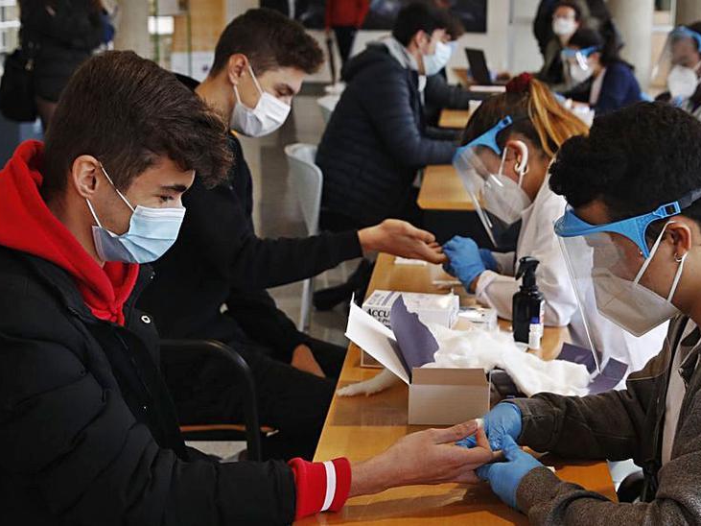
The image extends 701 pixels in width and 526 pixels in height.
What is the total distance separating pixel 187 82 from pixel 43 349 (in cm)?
138

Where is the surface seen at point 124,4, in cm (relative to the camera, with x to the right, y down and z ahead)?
(-168, -191, 879)

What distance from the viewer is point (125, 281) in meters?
1.85

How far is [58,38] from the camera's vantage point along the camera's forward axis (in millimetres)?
6359

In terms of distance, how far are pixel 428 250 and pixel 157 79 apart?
1342 mm

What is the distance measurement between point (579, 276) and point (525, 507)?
39cm

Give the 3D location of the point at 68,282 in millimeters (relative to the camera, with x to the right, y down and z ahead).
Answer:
(-390, 27, 1640)

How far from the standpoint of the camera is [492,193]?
2945 millimetres

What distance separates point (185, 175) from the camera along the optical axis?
5.68ft

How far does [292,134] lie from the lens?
36.3 ft

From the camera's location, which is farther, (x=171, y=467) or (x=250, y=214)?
(x=250, y=214)

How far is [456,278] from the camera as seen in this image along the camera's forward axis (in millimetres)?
2986

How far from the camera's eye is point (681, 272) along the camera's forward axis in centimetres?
161

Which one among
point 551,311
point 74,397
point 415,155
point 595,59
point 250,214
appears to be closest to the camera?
point 74,397

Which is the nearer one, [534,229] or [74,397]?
[74,397]

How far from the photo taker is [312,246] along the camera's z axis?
116 inches

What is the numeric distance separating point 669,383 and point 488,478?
1.00 feet

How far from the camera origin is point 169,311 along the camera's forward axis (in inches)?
109

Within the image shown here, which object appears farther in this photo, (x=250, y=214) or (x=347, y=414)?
(x=250, y=214)

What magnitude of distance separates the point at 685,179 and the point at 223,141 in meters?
0.66

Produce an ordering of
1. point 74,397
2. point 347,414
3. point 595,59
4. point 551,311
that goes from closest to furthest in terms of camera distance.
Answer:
1. point 74,397
2. point 347,414
3. point 551,311
4. point 595,59

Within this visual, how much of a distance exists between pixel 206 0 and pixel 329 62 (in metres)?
3.88

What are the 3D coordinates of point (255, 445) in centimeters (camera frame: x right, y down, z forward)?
(-20, 38, 250)
